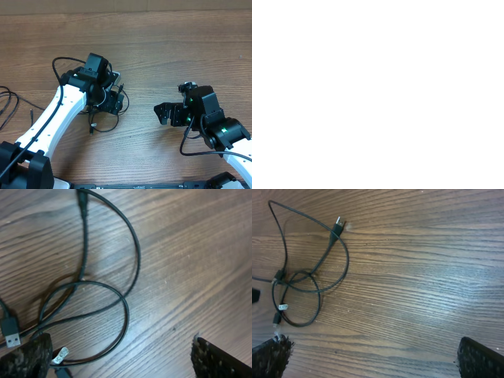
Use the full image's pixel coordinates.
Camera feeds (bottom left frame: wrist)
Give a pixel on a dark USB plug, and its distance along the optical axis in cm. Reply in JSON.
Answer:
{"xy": [10, 336], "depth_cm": 16.9}

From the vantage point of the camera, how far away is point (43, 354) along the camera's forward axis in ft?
0.280

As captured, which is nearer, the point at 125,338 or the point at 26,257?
the point at 26,257

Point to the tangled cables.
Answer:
(82, 283)

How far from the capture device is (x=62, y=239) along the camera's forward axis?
171mm

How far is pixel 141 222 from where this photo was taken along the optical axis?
18.7cm

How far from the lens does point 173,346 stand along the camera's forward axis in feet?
0.778

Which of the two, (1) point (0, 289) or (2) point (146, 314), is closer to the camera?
(1) point (0, 289)

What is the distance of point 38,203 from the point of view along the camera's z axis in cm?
15.9

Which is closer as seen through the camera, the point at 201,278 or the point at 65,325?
the point at 65,325

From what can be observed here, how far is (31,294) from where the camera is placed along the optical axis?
176mm

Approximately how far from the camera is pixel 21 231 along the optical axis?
161 mm

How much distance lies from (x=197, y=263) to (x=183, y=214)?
0.063m

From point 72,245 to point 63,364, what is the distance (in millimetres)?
140

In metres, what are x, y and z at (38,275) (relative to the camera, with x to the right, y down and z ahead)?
(-0.090, -0.008, 0.173)

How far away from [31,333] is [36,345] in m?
0.126

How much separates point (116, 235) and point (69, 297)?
0.276 feet

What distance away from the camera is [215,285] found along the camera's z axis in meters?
0.231

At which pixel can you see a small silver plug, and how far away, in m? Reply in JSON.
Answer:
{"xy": [61, 356], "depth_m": 0.198}

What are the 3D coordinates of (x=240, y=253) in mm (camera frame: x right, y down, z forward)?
(154, -40, 229)
